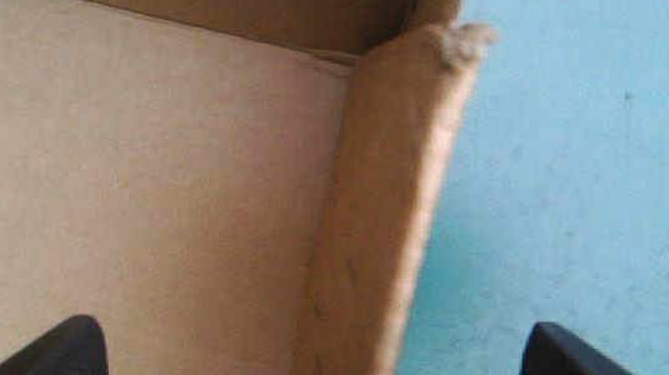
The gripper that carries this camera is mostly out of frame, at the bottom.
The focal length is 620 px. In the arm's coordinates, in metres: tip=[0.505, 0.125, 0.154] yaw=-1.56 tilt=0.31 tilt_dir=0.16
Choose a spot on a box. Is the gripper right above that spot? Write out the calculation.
Box: pixel (181, 134)
Where the gripper would land: (320, 307)
Gap right in the image ≈ -0.041 m
Gap up in the image ≈ 0.047 m
Image right, in the arm's axes = (cos(yaw), sin(yaw)) = (cos(-1.56), sin(-1.56)) = (0.011, -1.000)
Image up, in the arm's axes = (-sin(yaw), cos(yaw)) = (1.000, 0.011)
Move = gap right × image right + gap up × image up = -0.041 × (0.011, -1.000) + 0.047 × (1.000, 0.011) = (0.047, 0.042) m
Goal = tip + move = (0.505, 0.125) + (0.047, 0.042) = (0.552, 0.167) m
Distance to move = √(0.047² + 0.042²) = 0.063 m
Lined up (within 0.02 m)? 0.063 ≥ 0.02, so no
